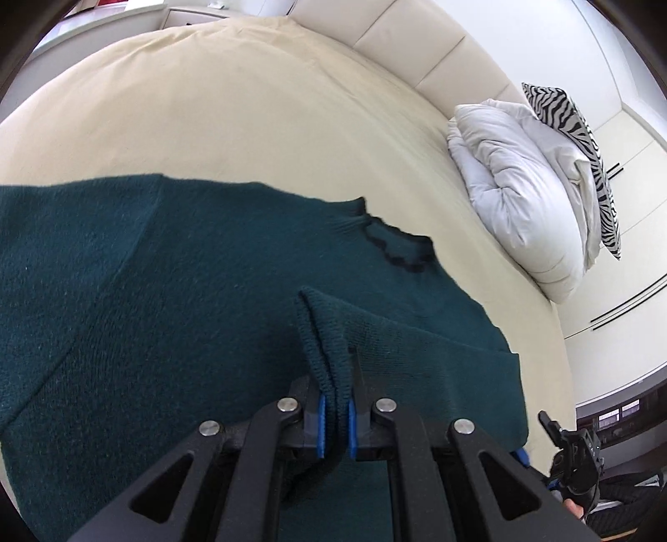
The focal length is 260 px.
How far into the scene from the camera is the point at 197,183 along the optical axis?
13.2 centimetres

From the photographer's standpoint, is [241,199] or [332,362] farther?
[241,199]

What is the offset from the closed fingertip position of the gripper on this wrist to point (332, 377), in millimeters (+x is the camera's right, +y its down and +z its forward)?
(-1, 0, -36)

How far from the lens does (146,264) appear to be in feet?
0.316

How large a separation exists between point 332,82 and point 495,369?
562mm

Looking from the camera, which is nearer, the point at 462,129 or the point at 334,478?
the point at 334,478

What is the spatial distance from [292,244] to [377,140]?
278 mm

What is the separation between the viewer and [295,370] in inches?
4.87

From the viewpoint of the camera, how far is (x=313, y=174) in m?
0.203

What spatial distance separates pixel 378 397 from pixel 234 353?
68 millimetres

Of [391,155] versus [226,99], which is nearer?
[226,99]

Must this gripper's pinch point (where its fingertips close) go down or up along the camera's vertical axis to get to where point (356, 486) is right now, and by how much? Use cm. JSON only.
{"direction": "down", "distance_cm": 8.4}

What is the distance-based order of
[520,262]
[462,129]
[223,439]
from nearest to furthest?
1. [223,439]
2. [520,262]
3. [462,129]

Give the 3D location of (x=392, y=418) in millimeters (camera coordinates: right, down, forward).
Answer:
(18, 39, 69)

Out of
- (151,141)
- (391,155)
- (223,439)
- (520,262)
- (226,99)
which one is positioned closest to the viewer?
(223,439)

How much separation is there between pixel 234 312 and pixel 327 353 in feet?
0.166

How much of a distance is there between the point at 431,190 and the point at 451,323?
232mm

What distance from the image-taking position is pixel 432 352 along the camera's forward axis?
0.655 ft

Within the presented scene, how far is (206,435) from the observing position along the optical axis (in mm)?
61

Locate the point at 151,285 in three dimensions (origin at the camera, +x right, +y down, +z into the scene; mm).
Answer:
(-84, -1, 95)

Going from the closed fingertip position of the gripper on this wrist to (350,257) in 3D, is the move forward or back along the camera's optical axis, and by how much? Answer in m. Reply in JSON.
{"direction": "forward", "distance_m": 0.059}

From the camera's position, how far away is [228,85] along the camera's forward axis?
0.651 feet

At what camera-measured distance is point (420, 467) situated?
4.9cm

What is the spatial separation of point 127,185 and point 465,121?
2.621 feet

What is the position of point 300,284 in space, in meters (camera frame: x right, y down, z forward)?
(-0.020, -0.002, 0.151)

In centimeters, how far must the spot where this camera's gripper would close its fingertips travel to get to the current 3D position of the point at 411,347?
8.1

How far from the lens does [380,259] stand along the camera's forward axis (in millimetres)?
208
